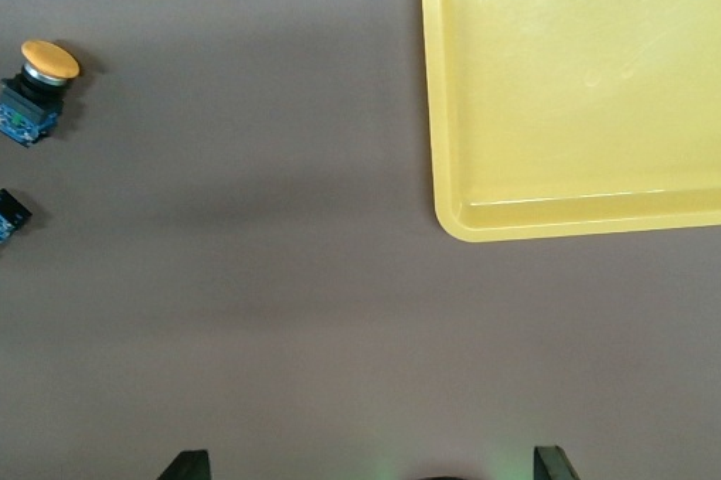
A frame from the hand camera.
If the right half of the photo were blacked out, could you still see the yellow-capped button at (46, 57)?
Yes.
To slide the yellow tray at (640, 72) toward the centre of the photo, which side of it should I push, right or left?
Right.
